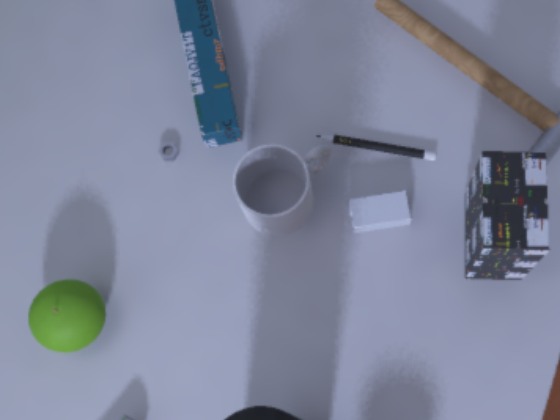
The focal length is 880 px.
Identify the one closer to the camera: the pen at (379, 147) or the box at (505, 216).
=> box
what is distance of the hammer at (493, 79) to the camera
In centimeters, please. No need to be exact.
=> 100
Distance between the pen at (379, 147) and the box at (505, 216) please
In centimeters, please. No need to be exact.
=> 22
